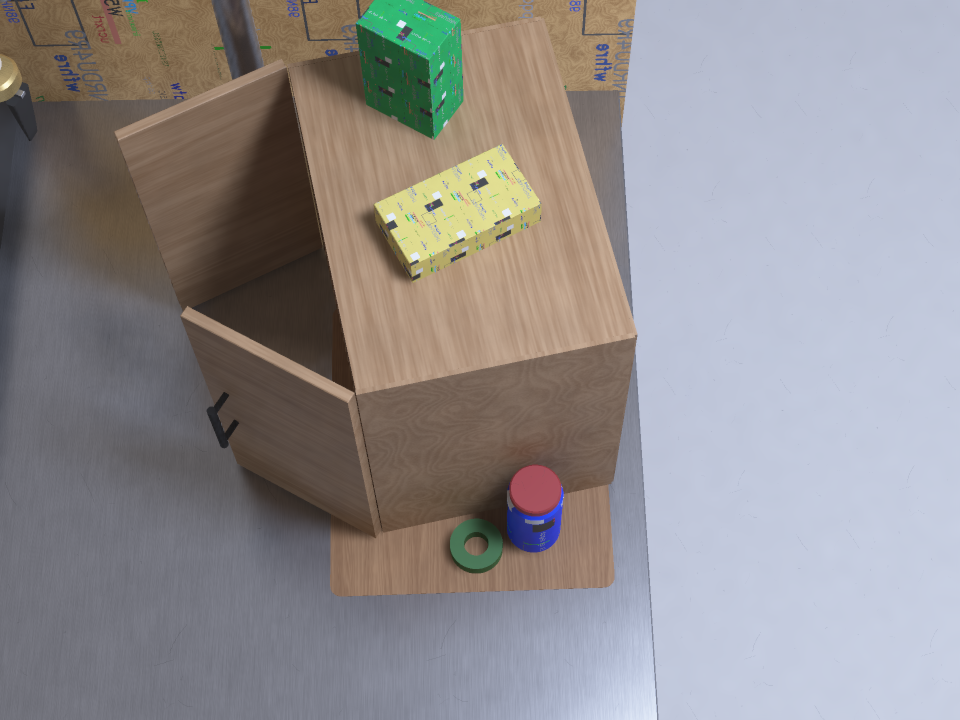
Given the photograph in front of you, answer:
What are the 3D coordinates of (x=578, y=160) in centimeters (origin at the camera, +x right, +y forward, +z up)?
(11.3, 187.2, 22.8)

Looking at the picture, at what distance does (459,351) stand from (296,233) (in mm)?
564

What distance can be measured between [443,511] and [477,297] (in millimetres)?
418

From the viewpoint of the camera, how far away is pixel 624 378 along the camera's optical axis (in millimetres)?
1865

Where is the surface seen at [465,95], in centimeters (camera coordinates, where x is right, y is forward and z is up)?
(-1.7, 191.3, 30.9)

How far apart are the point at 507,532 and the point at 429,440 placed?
28.0 cm

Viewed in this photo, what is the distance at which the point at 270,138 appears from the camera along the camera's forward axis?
2.039 meters

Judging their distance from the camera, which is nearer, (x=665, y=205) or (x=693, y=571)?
(x=693, y=571)

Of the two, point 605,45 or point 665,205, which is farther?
point 665,205

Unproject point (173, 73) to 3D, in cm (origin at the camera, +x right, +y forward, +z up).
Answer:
(-44.6, 238.2, 41.7)

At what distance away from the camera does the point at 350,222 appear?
184.1 cm

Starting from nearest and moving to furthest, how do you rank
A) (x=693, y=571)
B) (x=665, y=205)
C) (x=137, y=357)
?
(x=137, y=357), (x=693, y=571), (x=665, y=205)

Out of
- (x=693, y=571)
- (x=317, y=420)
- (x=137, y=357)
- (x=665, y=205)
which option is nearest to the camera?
(x=317, y=420)

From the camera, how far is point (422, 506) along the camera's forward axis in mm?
2085

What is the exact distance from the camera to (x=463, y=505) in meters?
2.114

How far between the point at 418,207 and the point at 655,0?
6.497 ft

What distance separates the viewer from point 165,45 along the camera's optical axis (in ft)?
7.618

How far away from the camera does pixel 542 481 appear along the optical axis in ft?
6.598

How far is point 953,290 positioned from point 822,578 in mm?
683

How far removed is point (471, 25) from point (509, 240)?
57.3 cm

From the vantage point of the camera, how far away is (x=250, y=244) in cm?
222.1

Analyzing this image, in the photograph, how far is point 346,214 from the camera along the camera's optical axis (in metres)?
1.845

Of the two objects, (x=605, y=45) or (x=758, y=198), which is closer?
(x=605, y=45)
